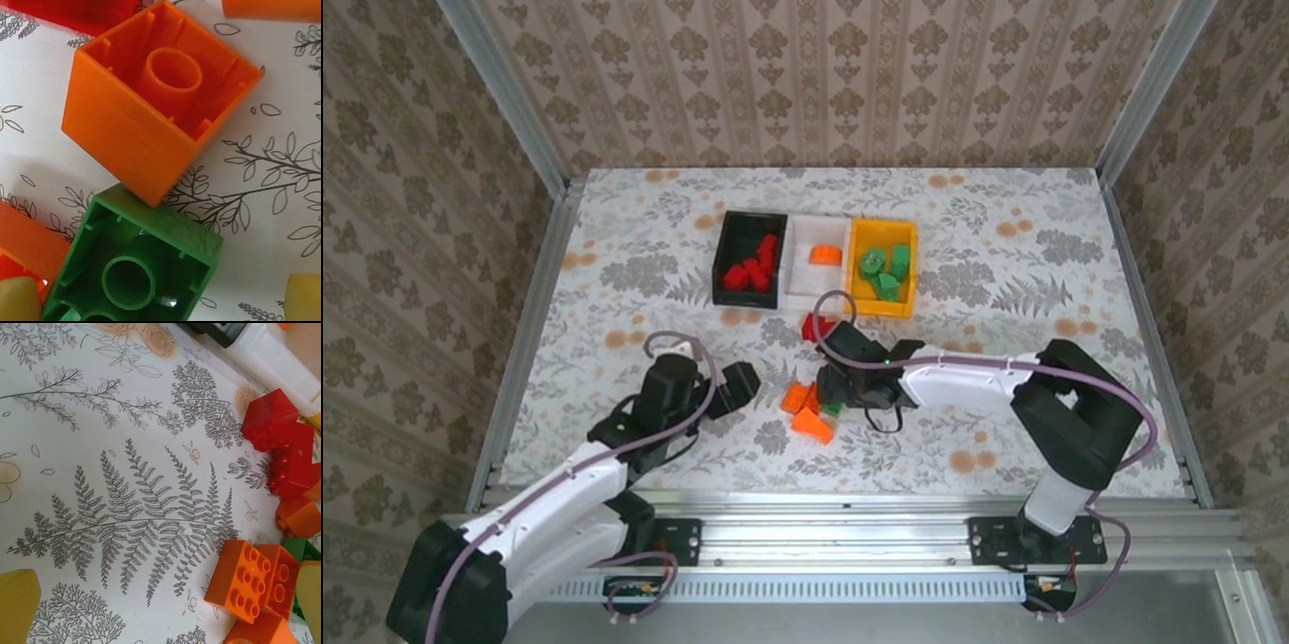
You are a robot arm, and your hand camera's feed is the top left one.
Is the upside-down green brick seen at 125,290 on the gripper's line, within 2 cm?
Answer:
Yes
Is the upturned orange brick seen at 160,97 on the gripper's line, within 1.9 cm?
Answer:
No
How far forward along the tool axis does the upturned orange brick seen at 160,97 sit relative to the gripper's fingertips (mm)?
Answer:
The remaining forward travel before the fingers are even with the upturned orange brick seen at 160,97 is 10 mm.
